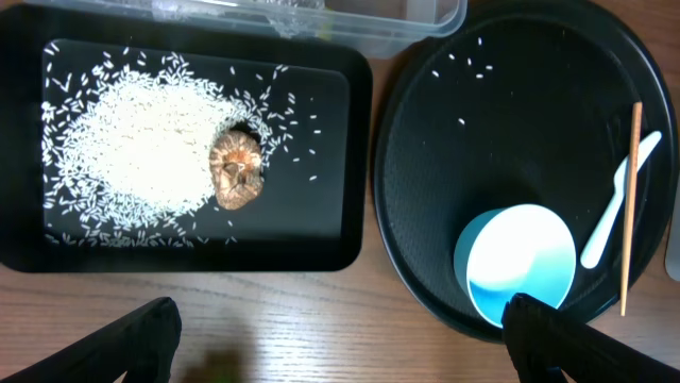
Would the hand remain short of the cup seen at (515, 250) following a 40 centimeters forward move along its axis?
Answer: No
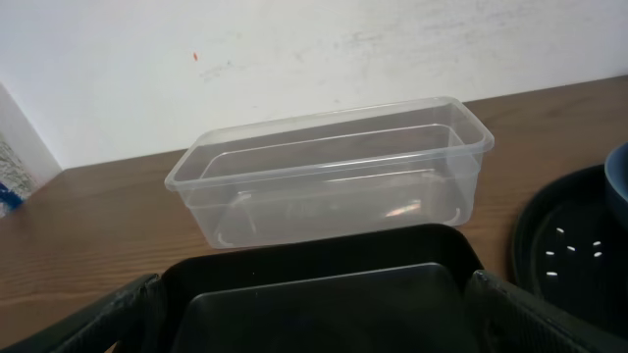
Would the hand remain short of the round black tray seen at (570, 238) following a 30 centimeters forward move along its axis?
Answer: No
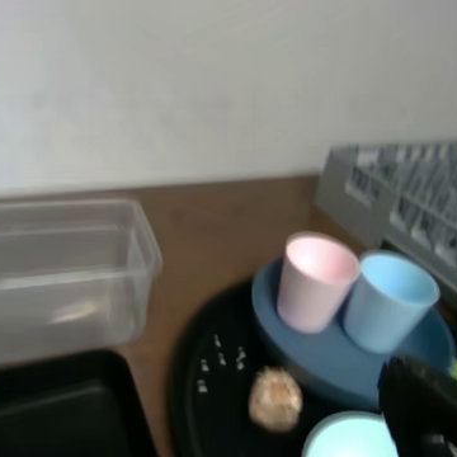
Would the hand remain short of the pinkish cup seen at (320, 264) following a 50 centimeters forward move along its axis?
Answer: No
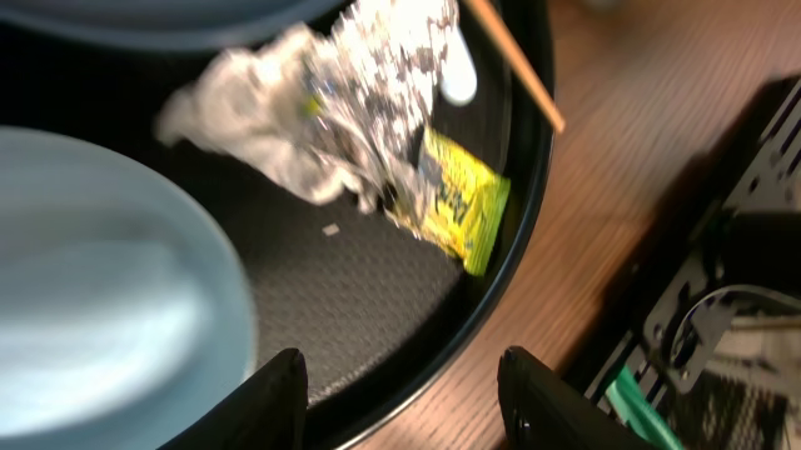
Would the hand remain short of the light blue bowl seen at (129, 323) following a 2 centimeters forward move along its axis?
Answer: Yes
